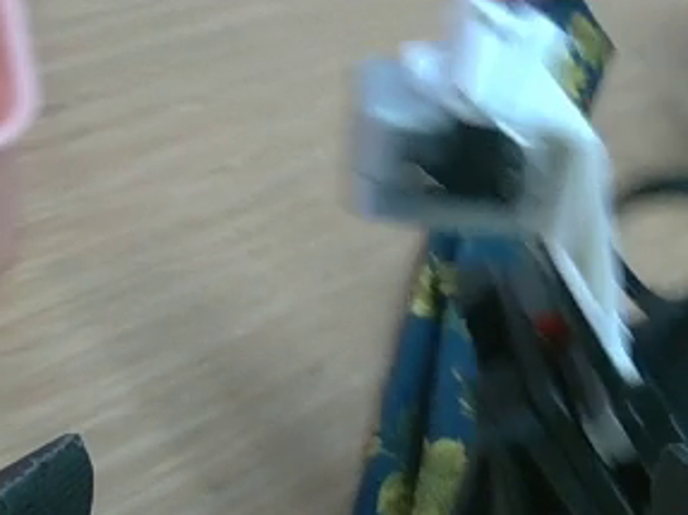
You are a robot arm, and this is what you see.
Input: Judging by depth only, is the spot at (408, 17) nearer to the viewer than the spot at (574, 396)? (Y/N)
Output: N.
Input: Does the gap between the lens and the spot at (238, 8) exceed 24 inches? (Y/N)
Output: N.
Input: For this image, determine the depth of the spot at (173, 358). Measure in inches. Answer in a sentence.
Output: It's 13.8 inches away.
Input: Which is nearer to the camera, would you say: the spot at (260, 475) or the spot at (260, 125)? Tell me briefly.
Output: Going with the spot at (260, 475).
Input: Distance between the spot at (574, 396) and the spot at (238, 8) please
Measure in inches. Answer in a sentence.
Output: They're about 13.8 inches apart.
Input: Between the spot at (173, 358) and the spot at (260, 475), what's the distance? Measure in inches. Answer in a sentence.
Output: The distance is about 2.2 inches.
